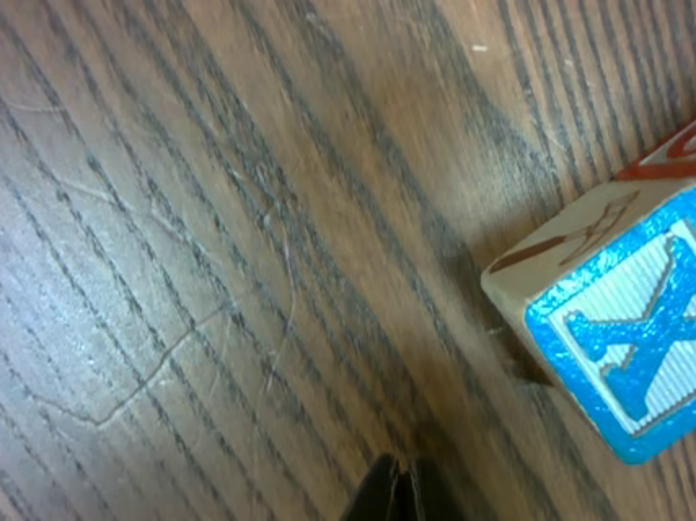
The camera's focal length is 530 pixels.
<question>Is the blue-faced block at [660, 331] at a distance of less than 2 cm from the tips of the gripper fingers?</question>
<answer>No</answer>
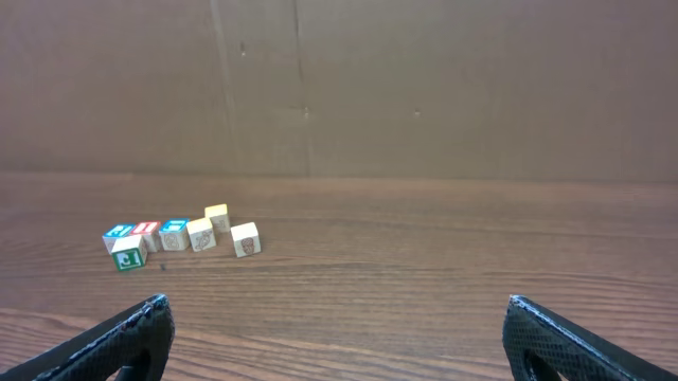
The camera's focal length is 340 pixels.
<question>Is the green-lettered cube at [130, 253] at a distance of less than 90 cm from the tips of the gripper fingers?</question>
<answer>Yes</answer>
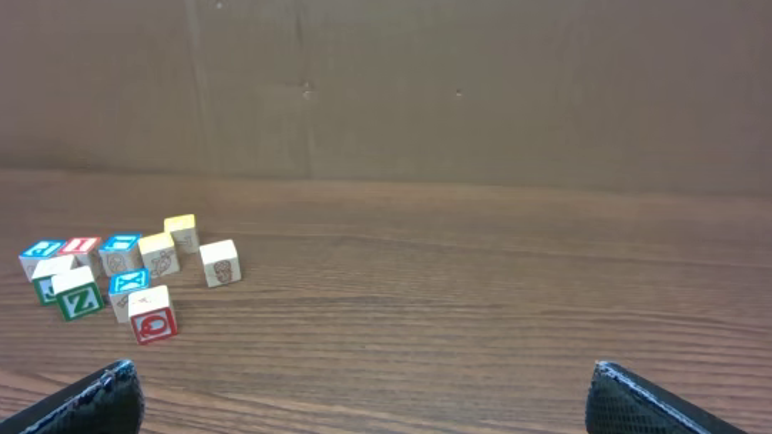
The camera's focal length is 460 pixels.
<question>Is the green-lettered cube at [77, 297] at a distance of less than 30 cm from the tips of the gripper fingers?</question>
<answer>No</answer>
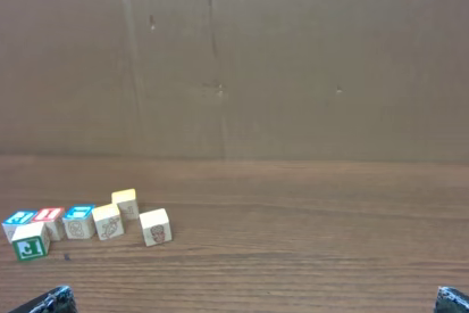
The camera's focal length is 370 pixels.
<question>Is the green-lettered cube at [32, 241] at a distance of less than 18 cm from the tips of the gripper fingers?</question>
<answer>No</answer>
